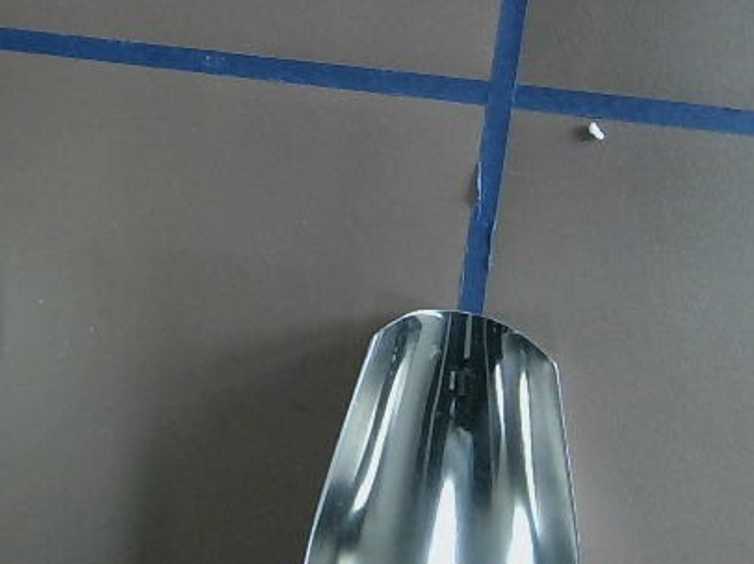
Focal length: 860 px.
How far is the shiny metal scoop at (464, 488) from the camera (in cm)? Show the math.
Actual span ≈ 9.2 cm
Edge pixels: (324, 488), (571, 488)
Span in the image = 571 - 324 = 247 px
Distance = focal length * actual span / span in the image = 860 * 9.2 / 247 = 32.0 cm
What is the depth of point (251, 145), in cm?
36.3
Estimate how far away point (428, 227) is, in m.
0.350
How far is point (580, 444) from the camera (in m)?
0.339
